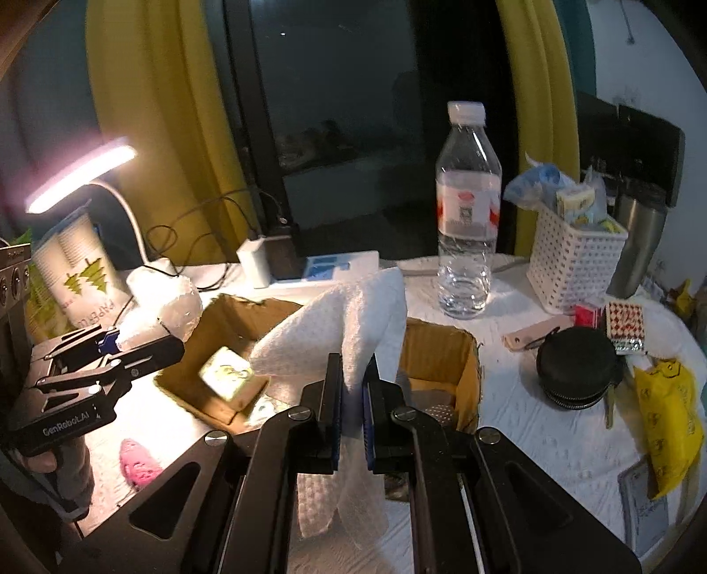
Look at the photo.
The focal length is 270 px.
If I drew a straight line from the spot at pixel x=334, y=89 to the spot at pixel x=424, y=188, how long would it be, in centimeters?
43.0
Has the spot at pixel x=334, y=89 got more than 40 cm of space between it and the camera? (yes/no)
yes
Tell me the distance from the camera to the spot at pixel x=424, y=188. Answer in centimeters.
83.5
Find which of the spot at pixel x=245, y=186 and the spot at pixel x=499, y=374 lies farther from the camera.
spot at pixel x=245, y=186
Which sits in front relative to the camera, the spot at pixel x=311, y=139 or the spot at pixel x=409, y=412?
spot at pixel x=409, y=412
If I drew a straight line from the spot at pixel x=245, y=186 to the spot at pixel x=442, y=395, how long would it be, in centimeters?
54.0
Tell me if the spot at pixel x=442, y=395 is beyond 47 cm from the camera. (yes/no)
no
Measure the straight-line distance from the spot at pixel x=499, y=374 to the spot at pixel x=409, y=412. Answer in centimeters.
19.6
